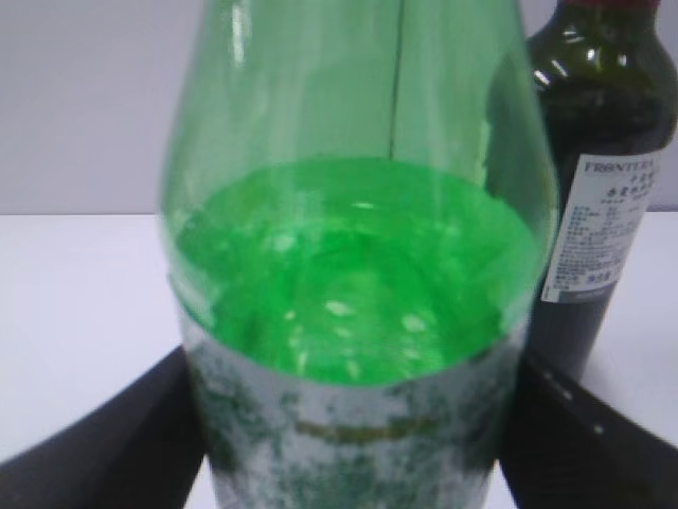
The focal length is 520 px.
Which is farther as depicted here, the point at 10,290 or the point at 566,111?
the point at 10,290

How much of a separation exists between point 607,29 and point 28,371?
269 mm

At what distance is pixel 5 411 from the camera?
0.737 ft

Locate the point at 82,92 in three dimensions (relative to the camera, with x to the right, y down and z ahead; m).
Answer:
(-0.159, -0.089, 0.320)

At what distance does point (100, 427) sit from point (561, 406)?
0.074 meters

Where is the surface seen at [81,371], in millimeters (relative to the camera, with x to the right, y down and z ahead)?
(-121, 62, 244)

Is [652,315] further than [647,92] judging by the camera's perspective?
Yes

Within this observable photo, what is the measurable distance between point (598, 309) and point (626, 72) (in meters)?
0.087

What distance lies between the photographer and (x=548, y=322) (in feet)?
0.635

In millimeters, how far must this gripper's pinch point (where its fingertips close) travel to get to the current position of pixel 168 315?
183

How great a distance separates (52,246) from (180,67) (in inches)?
5.29

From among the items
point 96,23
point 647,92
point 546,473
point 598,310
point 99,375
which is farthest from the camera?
point 96,23

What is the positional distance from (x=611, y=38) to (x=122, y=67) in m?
0.268

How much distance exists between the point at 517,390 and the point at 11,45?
0.333 metres

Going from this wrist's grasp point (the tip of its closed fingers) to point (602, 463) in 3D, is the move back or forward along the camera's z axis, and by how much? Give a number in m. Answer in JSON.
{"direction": "back", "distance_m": 0.049}

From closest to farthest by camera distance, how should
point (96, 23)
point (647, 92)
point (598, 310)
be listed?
1. point (647, 92)
2. point (598, 310)
3. point (96, 23)

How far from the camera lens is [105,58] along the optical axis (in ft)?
1.017

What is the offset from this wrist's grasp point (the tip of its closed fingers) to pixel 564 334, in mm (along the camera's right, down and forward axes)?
(81, 3, 76)

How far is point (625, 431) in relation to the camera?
3.12 inches

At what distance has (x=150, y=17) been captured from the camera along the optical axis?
0.979ft

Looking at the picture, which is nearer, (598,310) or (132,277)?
(598,310)

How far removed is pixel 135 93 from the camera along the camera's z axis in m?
0.322

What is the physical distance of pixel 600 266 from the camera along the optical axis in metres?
0.181

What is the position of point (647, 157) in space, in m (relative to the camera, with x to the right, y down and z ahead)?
(0.093, -0.025, 0.160)

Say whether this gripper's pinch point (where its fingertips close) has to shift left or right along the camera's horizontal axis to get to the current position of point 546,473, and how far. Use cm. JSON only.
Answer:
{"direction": "right", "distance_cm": 3.3}

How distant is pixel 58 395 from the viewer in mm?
233

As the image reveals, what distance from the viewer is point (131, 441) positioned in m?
0.080
